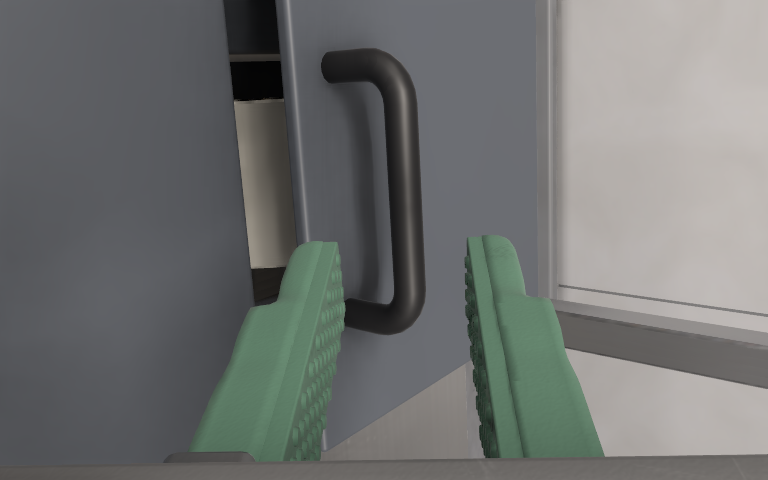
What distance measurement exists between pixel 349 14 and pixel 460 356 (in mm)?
147

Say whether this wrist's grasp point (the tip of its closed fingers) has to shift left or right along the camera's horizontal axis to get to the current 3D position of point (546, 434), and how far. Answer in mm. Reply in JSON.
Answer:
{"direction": "right", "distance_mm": 18}

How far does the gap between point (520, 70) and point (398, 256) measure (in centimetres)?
14.1

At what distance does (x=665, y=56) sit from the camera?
1924 millimetres

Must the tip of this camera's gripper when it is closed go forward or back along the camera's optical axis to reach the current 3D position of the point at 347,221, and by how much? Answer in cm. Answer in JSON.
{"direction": "forward", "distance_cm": 6.4}

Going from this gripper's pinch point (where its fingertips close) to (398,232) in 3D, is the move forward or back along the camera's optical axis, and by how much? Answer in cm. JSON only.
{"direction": "forward", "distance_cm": 4.2}

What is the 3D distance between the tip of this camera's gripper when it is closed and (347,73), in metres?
0.074

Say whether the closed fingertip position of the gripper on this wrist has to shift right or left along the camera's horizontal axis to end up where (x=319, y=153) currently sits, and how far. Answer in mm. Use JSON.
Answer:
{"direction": "left", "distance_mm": 25}

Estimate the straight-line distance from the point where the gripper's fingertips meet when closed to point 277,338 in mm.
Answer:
48

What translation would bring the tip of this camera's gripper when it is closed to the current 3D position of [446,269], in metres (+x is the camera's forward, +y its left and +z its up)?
(0.113, -0.020, -0.003)

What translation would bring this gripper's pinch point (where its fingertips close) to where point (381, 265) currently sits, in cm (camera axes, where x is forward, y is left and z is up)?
(8.0, 0.6, -0.1)

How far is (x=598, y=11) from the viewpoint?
6.604 ft

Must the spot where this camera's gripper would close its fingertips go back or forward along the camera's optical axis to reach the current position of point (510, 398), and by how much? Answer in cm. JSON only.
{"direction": "back", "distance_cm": 5.9}

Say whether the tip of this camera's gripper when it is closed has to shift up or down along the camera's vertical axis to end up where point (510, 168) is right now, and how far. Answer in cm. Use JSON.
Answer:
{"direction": "up", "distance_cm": 4.0}

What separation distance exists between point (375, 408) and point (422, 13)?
0.469 feet

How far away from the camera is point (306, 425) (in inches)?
4.41

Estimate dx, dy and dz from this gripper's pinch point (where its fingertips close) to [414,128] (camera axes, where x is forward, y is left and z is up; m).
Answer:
(0.036, -0.004, 0.041)

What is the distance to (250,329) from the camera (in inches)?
4.96

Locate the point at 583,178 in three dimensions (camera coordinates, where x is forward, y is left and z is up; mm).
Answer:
(2147, -618, 191)

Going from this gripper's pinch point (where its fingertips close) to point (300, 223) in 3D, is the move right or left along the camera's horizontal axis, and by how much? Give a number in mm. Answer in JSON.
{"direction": "left", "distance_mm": 31}
